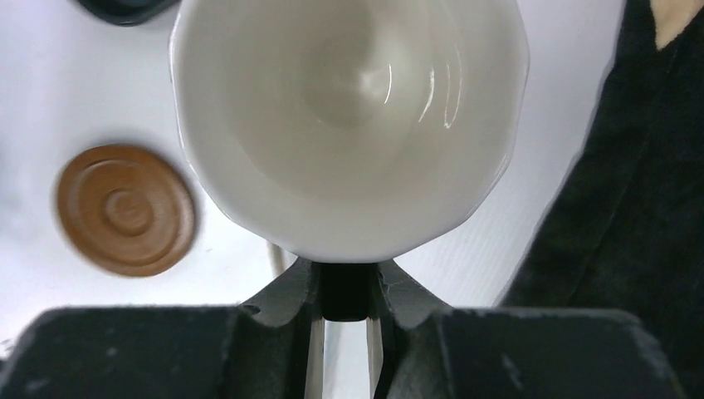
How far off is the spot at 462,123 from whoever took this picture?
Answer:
The spot at 462,123 has a depth from the camera of 8.5 cm.
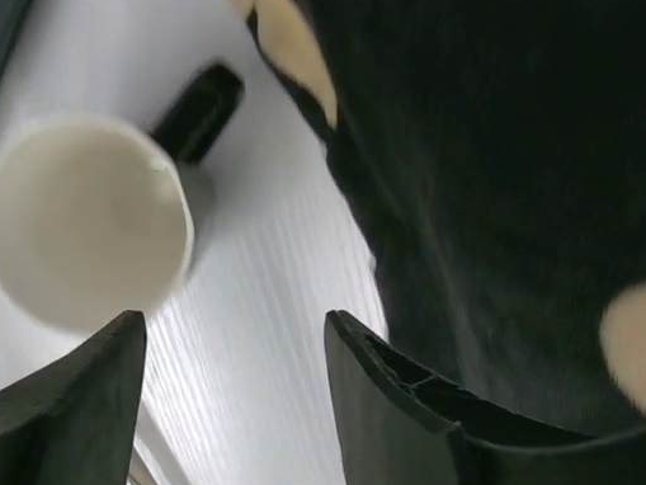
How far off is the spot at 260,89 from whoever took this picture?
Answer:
The spot at 260,89 has a depth from the camera of 28.9 cm.
